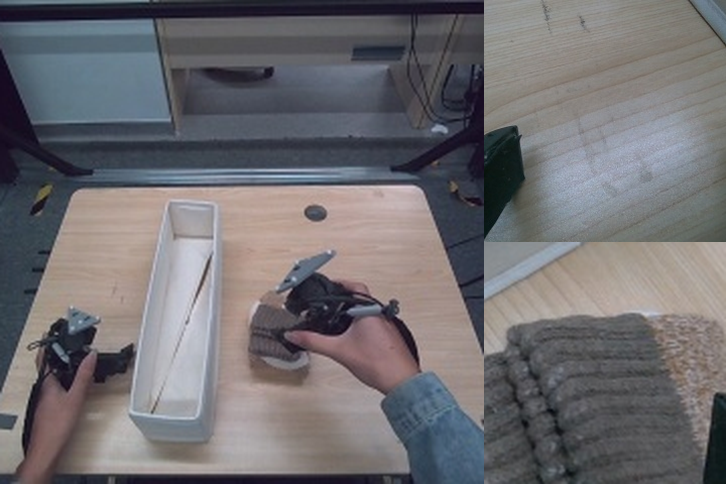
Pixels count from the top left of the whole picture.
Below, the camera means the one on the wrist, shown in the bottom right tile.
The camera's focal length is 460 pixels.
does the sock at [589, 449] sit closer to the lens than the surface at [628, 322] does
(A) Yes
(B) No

A

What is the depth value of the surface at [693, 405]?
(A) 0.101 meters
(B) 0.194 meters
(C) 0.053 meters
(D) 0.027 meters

B

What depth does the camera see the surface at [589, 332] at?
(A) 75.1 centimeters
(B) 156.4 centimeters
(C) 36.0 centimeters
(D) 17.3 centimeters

D

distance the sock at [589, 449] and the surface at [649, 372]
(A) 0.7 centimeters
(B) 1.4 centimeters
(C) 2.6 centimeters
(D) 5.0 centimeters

D

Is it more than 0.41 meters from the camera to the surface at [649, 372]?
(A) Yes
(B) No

B

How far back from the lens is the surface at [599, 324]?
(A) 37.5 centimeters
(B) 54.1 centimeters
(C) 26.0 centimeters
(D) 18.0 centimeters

D

